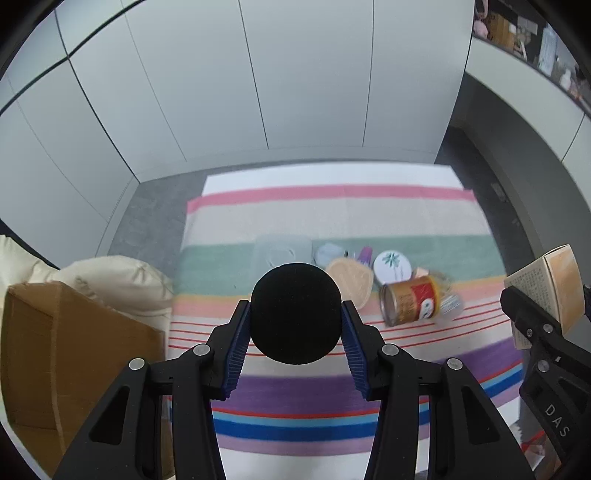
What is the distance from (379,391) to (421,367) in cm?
2.1

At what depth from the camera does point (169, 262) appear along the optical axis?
34.64 inches

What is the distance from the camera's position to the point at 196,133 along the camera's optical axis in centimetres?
93.7

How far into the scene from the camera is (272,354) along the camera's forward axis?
0.106 m

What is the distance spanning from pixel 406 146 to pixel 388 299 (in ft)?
3.374

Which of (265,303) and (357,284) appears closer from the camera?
(265,303)

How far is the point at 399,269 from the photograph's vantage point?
0.290m

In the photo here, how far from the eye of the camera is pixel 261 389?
242 millimetres

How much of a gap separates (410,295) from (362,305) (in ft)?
0.206

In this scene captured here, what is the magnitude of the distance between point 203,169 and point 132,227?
51.5 centimetres

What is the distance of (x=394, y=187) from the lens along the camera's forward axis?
1.258 feet

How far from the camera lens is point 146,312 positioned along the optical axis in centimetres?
32.0

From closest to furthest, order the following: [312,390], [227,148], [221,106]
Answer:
[312,390] < [221,106] < [227,148]

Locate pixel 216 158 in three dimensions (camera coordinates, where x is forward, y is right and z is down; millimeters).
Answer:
(1090, -415, -477)

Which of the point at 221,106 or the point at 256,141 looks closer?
the point at 221,106

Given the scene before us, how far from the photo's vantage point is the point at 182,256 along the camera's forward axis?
0.348 metres

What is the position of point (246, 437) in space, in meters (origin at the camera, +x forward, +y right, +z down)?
(0.209, -0.061, 0.237)

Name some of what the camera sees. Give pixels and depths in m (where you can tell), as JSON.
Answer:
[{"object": "black round sponge ball", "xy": [296, 314], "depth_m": 0.111}, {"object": "striped cloth", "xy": [332, 214], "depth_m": 0.361}, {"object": "white round jar", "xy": [392, 264], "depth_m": 0.294}, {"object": "clear plastic case", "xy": [283, 249]}, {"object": "beige puff", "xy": [351, 281], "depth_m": 0.271}, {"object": "cream cushion", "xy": [118, 284], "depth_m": 0.273}]
